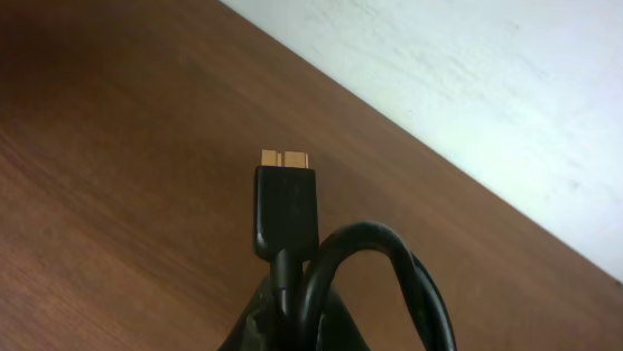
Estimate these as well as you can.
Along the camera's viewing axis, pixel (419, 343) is 43.7 cm out.
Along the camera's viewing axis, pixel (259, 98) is 53.9 cm out.
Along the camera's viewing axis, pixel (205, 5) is 60.0 cm out.
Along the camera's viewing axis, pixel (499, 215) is 61.2 cm out.
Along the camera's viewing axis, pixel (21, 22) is 44.7 cm out.
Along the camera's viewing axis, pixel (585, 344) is 53.9 cm out.
